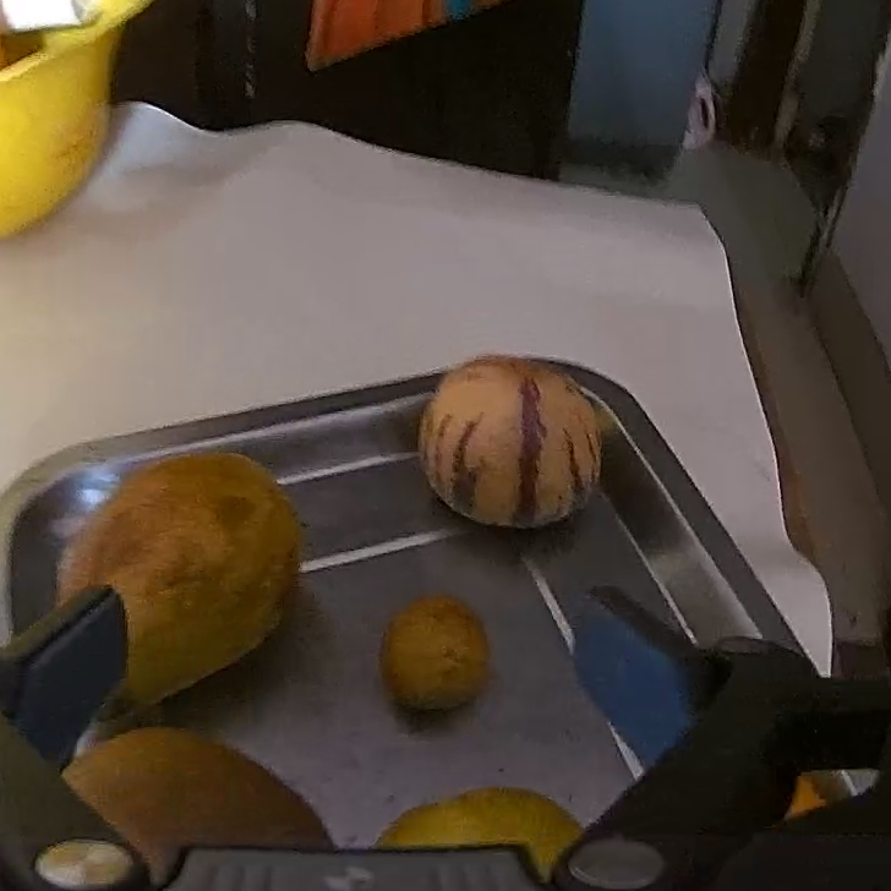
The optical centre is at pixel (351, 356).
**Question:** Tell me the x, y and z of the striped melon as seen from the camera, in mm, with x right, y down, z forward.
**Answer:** 42, 16, 239

